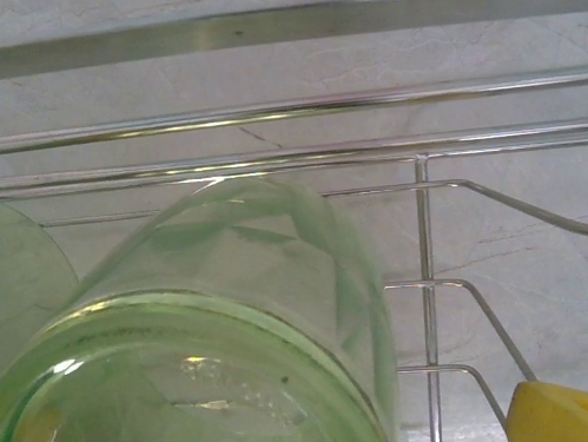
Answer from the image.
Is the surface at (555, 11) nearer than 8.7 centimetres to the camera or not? No
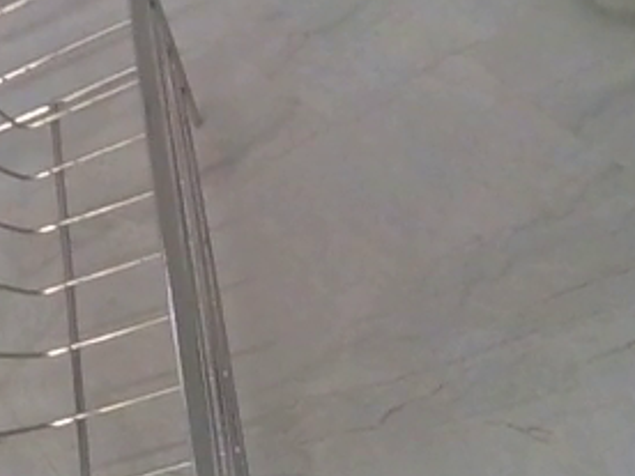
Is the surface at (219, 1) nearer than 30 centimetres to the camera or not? No
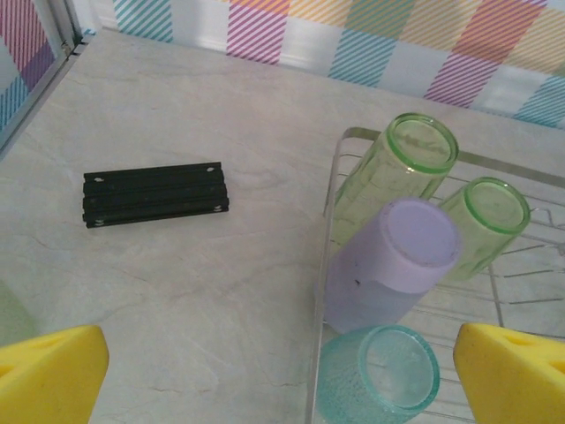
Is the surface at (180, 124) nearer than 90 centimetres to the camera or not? Yes
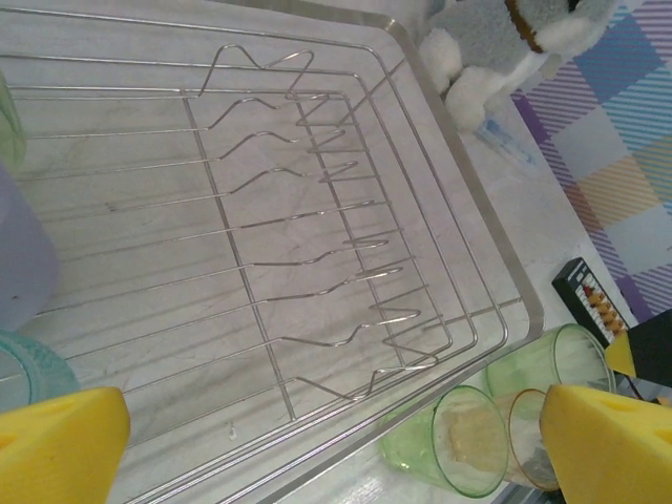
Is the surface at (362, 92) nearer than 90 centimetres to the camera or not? Yes
